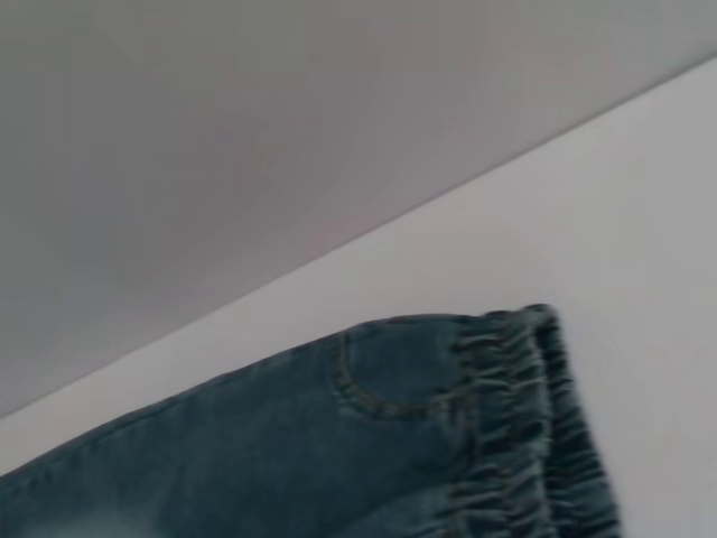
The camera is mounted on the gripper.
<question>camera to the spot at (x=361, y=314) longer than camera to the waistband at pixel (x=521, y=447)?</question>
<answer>yes</answer>
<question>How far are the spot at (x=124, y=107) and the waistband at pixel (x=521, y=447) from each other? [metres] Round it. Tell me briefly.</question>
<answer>Going straight from the spot at (x=124, y=107) to the waistband at pixel (x=521, y=447) covers 0.29 metres.</answer>
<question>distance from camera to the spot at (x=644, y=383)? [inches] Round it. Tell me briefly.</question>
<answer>The camera sees the spot at (x=644, y=383) at a depth of 15 inches.</answer>
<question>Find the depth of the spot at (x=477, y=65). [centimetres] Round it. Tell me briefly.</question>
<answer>The spot at (x=477, y=65) lies at roughly 42 centimetres from the camera.</answer>
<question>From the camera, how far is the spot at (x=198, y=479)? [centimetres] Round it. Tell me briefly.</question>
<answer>Along the camera's viewing axis, the spot at (x=198, y=479) is 50 centimetres out.</answer>
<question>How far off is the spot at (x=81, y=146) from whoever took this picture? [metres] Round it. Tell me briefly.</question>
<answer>Relative to the camera, the spot at (x=81, y=146) sits at a depth of 0.41 metres.</answer>
